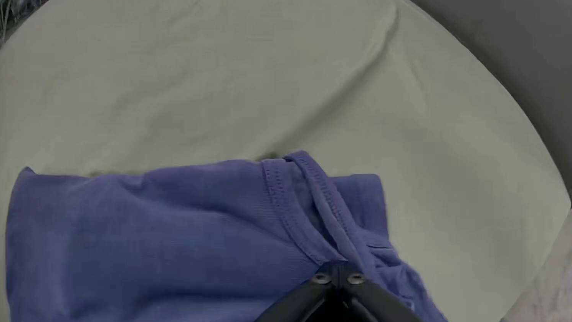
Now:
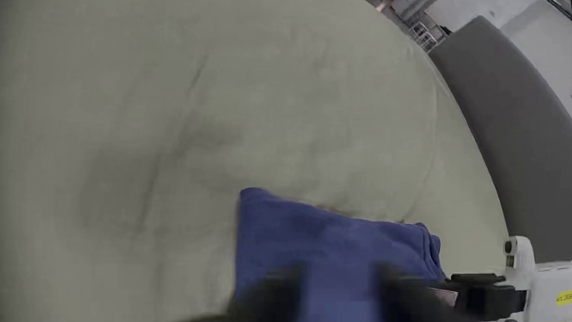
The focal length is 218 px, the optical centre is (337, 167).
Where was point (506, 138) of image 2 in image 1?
[506, 36]
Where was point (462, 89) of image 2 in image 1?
[437, 4]
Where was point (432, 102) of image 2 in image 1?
[394, 17]
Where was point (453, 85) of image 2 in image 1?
[425, 4]
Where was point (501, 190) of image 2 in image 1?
[522, 100]
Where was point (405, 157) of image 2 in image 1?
[326, 67]
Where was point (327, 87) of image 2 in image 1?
[187, 28]
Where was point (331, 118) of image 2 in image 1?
[177, 55]
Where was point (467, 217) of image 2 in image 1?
[479, 136]
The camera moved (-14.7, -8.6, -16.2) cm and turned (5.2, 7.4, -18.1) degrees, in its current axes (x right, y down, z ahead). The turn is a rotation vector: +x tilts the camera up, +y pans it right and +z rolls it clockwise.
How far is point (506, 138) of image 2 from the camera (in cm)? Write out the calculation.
Match in image 1: (506, 36)
Lens distortion: too large to triangulate
Estimated depth ≈ 83.3 cm
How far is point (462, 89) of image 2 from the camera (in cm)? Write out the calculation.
Match in image 1: (437, 4)
Lens distortion: too large to triangulate
Estimated depth ≈ 108.6 cm
